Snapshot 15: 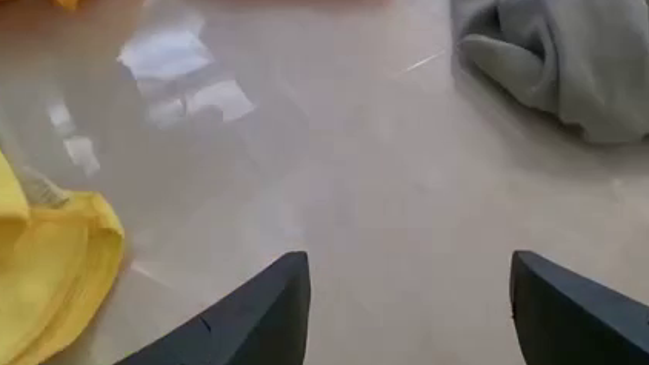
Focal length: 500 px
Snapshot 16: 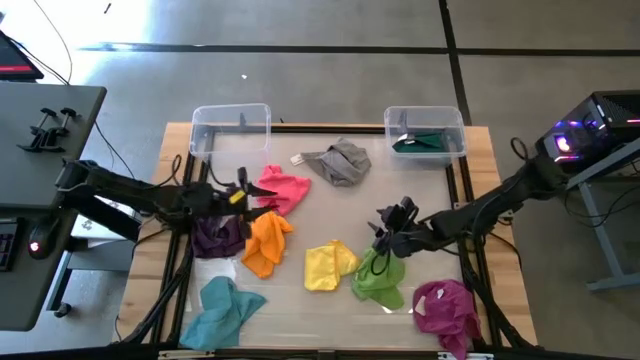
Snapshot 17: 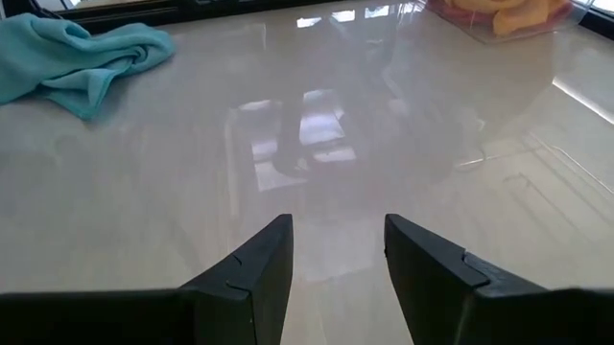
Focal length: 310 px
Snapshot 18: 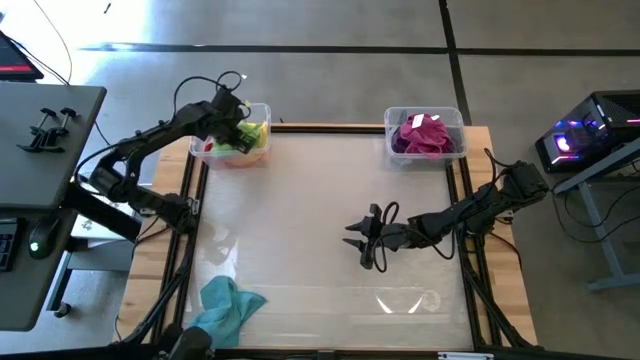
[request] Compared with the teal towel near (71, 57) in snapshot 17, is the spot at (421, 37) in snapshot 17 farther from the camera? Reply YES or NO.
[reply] YES.
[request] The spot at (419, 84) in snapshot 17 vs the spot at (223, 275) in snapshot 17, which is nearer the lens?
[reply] The spot at (223, 275) in snapshot 17.
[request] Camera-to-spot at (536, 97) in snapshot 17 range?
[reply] Around 30.6 cm.
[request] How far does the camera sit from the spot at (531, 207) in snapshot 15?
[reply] Around 21.7 cm.
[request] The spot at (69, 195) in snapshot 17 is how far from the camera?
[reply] Around 24.3 cm.
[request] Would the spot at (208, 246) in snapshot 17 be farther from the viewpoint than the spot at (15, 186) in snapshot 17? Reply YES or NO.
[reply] NO.
